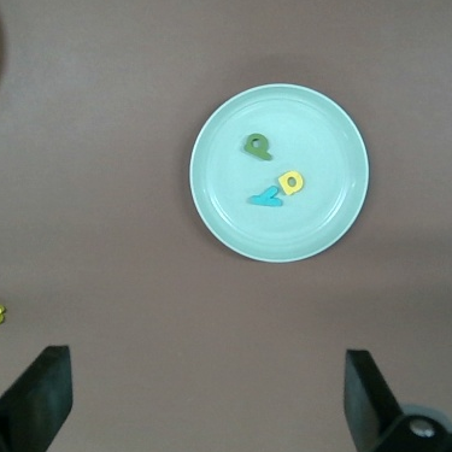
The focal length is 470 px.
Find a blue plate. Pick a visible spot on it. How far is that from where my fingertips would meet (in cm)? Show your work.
Where the fingertips would meet: at (212, 359), depth ≈ 16.4 cm
Blue plate: at (289, 122), depth ≈ 53.2 cm
Ahead = object depth - fingertip depth = 53.2 - 16.4 = 36.8 cm
Right of the fingertips ≈ 6.4 cm
Down from the fingertips ≈ -13.7 cm
Distance = sqrt(ahead^2 + right^2 + down^2) = sqrt(36.8^2 + 6.4^2 + (-13.7)^2) = 39.8 cm
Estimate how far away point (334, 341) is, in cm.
56.5
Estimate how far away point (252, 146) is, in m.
0.532
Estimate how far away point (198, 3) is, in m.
0.523
